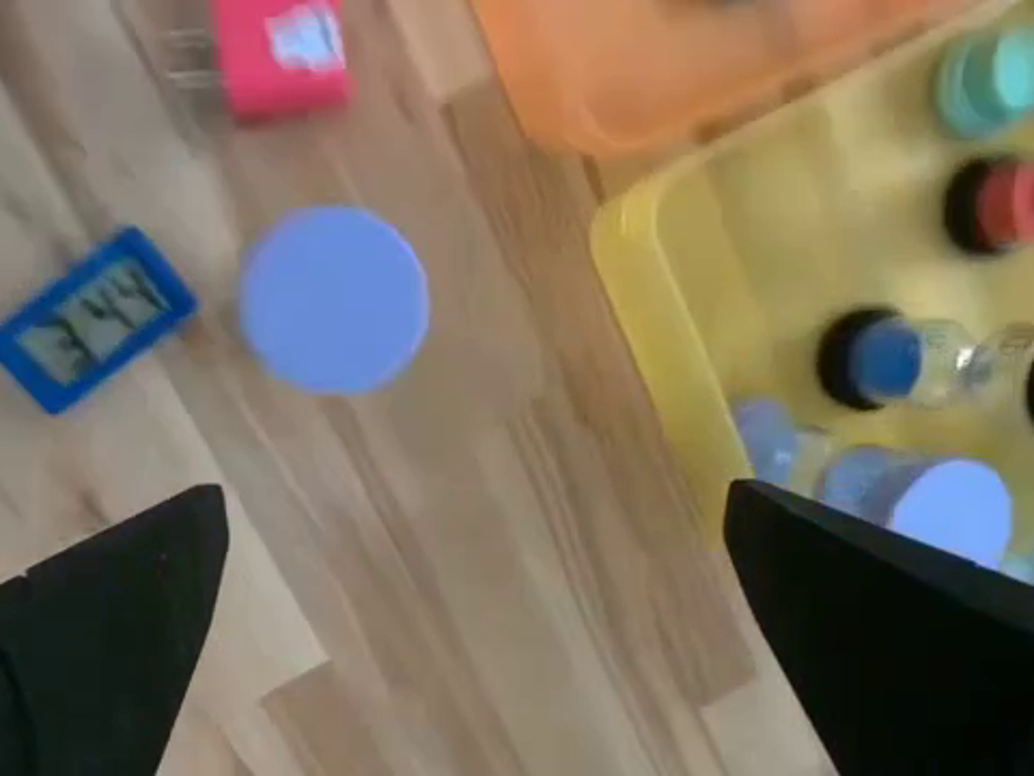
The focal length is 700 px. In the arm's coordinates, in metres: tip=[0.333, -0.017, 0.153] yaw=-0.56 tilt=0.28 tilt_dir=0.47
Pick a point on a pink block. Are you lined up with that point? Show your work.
Pink block: pixel (278, 50)
Where the gripper would land: (388, 386)
Error right in the picture ≈ -0.037 m
Error up in the picture ≈ 0.109 m
Picture right, in the arm's axes = (cos(yaw), sin(yaw)) = (cos(-0.56), sin(-0.56)) = (0.847, -0.531)
Picture up, in the arm's axes = (-sin(yaw), cos(yaw)) = (0.531, 0.847)
Move = error right × picture right + error up × picture up = -0.037 × (0.847, -0.531) + 0.109 × (0.531, 0.847) = (0.027, 0.112) m
Goal = tip + move = (0.333, -0.017) + (0.027, 0.112) = (0.360, 0.095) m
Length of the move = √(0.027² + 0.112²) = 0.115 m
Lined up (within 0.02 m)? 0.115 ≥ 0.02, so no
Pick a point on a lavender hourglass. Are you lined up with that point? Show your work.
Lavender hourglass: pixel (337, 298)
Where the gripper would land: (388, 386)
Error right in the picture ≈ -0.022 m
Error up in the picture ≈ 0.033 m
Picture right, in the arm's axes = (cos(yaw), sin(yaw)) = (cos(-0.56), sin(-0.56)) = (0.847, -0.531)
Picture up, in the arm's axes = (-sin(yaw), cos(yaw)) = (0.531, 0.847)
Move = error right × picture right + error up × picture up = -0.022 × (0.847, -0.531) + 0.033 × (0.531, 0.847) = (-0.001, 0.040) m
Goal = tip + move = (0.333, -0.017) + (-0.001, 0.040) = (0.332, 0.023) m
Length of the move = √((-0.001)² + 0.040²) = 0.040 m
Lined up (within 0.02 m)? 0.040 ≥ 0.02, so no
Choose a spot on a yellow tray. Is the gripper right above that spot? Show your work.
Yellow tray: pixel (671, 324)
Where the gripper would land: (388, 386)
Error right in the picture ≈ 0.088 m
Error up in the picture ≈ 0.026 m
Picture right, in the arm's axes = (cos(yaw), sin(yaw)) = (cos(-0.56), sin(-0.56)) = (0.847, -0.531)
Picture up, in the arm's axes = (-sin(yaw), cos(yaw)) = (0.531, 0.847)
Move = error right × picture right + error up × picture up = 0.088 × (0.847, -0.531) + 0.026 × (0.531, 0.847) = (0.088, -0.025) m
Goal = tip + move = (0.333, -0.017) + (0.088, -0.025) = (0.421, -0.042) m
Length of the move = √(0.088² + (-0.025)²) = 0.091 m
Lined up (within 0.02 m)? 0.091 ≥ 0.02, so no
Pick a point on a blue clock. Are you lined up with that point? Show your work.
Blue clock: pixel (91, 315)
Where the gripper would land: (388, 386)
Error right in the picture ≈ -0.102 m
Error up in the picture ≈ 0.027 m
Picture right, in the arm's axes = (cos(yaw), sin(yaw)) = (cos(-0.56), sin(-0.56)) = (0.847, -0.531)
Picture up, in the arm's axes = (-sin(yaw), cos(yaw)) = (0.531, 0.847)
Move = error right × picture right + error up × picture up = -0.102 × (0.847, -0.531) + 0.027 × (0.531, 0.847) = (-0.072, 0.077) m
Goal = tip + move = (0.333, -0.017) + (-0.072, 0.077) = (0.261, 0.060) m
Length of the move = √((-0.072)² + 0.077²) = 0.105 m
Lined up (within 0.02 m)? 0.105 ≥ 0.02, so no
